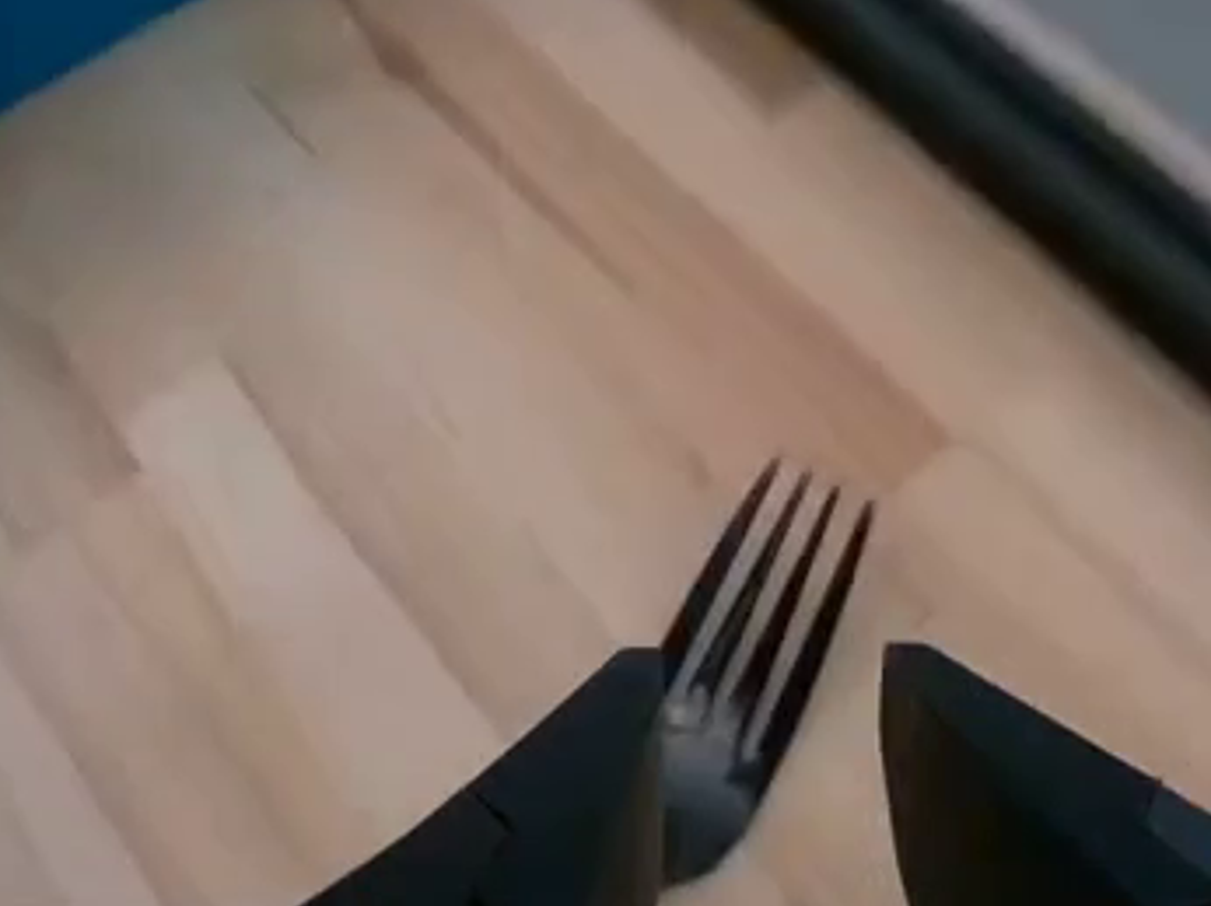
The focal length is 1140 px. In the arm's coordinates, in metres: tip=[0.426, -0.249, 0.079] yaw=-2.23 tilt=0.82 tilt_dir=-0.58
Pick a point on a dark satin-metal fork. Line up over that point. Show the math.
Dark satin-metal fork: at (757, 645)
Spot straight below the gripper: (786, 828)
Error right in the picture ≈ -0.003 m
Error up in the picture ≈ 0.029 m
Picture right, in the arm's axes = (cos(yaw), sin(yaw)) = (cos(-2.23), sin(-2.23)) = (-0.612, -0.790)
Picture up, in the arm's axes = (-sin(yaw), cos(yaw)) = (0.790, -0.612)
Move = error right * picture right + error up * picture up = -0.003 * (-0.612, -0.790) + 0.029 * (0.790, -0.612) = (0.025, -0.015) m
New position = tip + move = (0.426, -0.249) + (0.025, -0.015) = (0.451, -0.264) m
Distance to move = sqrt(0.025^2 + (-0.015)^2) = 0.029 m
Lined up already (within 0.02 m)? 0.029 >= 0.02, so no
